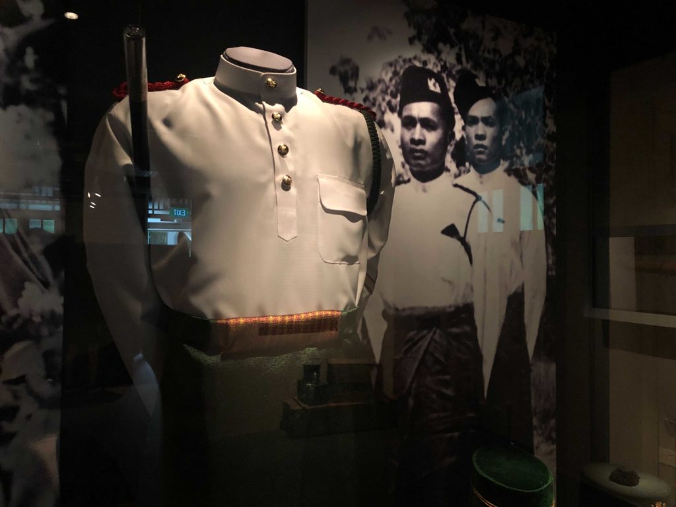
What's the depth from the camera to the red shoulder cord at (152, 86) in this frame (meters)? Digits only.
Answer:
1.377
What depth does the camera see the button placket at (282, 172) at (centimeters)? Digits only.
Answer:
137.7
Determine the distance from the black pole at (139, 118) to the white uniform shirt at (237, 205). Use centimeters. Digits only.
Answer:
22.1
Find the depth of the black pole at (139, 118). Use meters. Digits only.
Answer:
1.330
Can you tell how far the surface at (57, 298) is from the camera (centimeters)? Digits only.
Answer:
139.3
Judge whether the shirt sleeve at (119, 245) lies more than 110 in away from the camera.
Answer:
No
